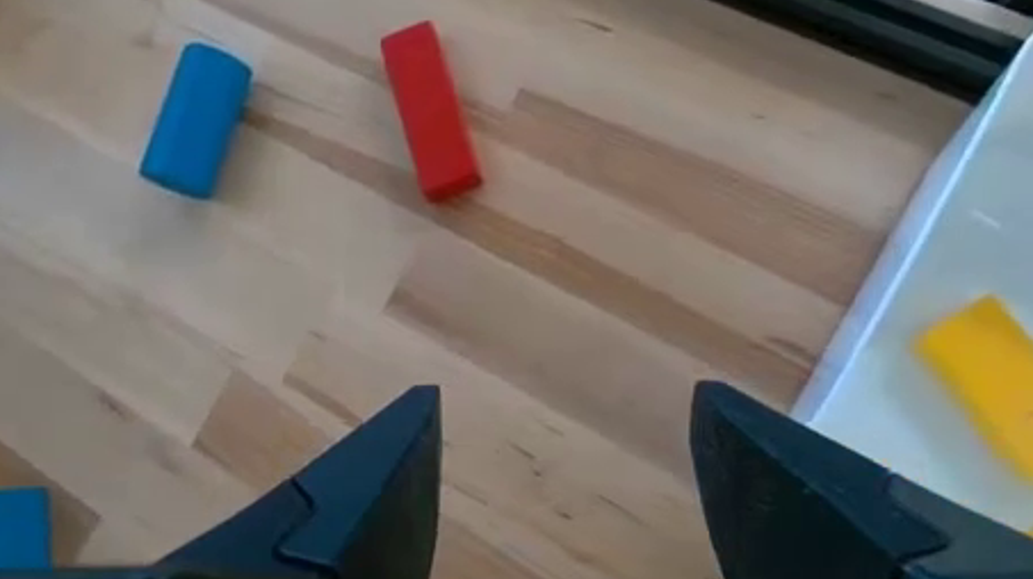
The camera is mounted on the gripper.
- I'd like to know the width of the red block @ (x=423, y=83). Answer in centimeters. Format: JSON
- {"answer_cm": 2.5}
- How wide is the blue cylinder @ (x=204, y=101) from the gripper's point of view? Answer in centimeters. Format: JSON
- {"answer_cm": 3.0}
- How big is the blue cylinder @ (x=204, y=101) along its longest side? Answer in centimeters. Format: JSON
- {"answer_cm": 6.6}
